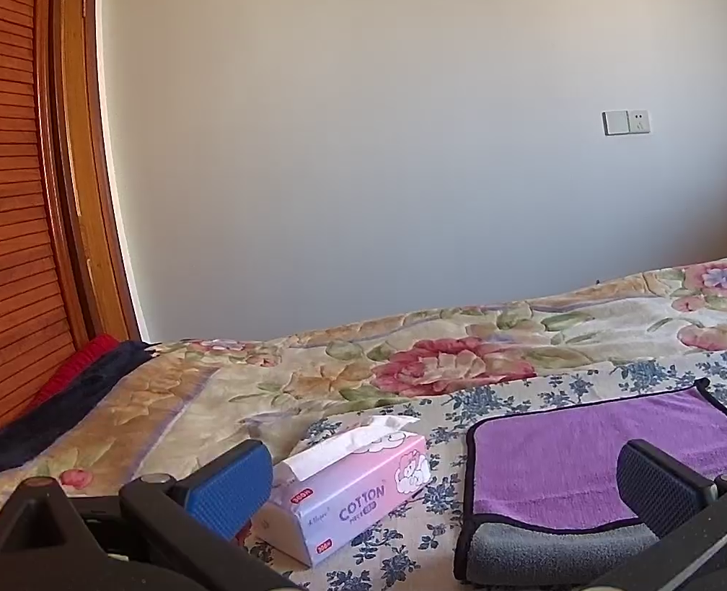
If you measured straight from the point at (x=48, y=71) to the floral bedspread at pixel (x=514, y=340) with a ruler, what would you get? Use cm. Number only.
105.4
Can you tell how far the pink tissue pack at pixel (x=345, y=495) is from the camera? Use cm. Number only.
40.9
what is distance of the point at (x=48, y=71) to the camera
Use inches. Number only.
34.5
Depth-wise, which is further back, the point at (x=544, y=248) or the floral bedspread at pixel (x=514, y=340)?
point at (x=544, y=248)
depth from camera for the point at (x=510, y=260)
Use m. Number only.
1.792
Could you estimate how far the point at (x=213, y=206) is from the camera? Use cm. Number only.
189.7
